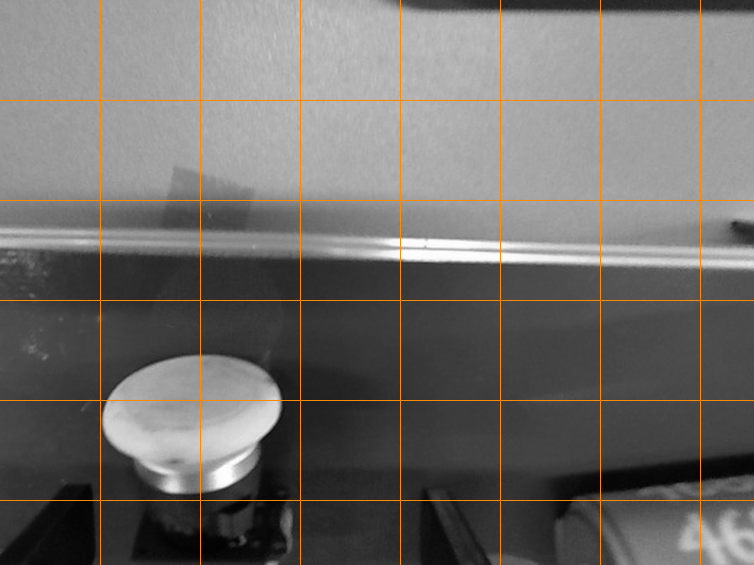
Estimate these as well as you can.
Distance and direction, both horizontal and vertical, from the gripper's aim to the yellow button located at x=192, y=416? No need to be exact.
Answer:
0.01 meters left and 0.04 meters up
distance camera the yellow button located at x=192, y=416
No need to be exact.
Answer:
0.13 meters
